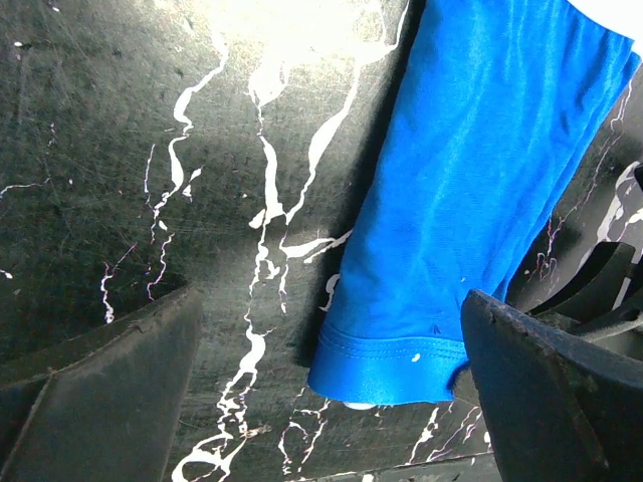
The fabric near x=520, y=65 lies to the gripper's right.
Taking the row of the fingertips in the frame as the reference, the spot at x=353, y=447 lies below it.
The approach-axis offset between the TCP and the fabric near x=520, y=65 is 76 millimeters.
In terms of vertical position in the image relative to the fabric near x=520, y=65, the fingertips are further down.
